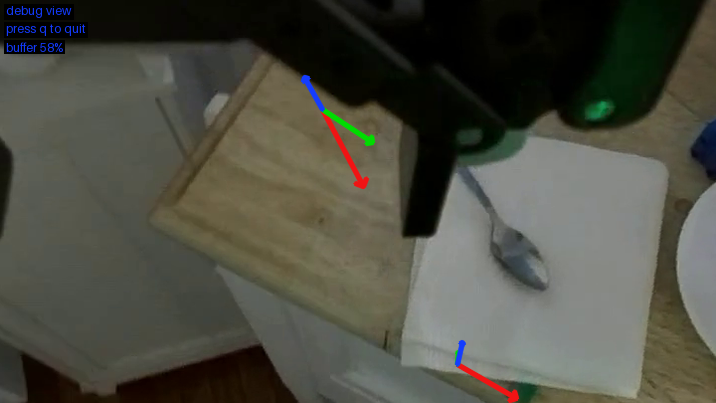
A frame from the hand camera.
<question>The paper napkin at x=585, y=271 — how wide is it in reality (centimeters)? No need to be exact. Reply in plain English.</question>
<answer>Looks like 15 centimetres.</answer>
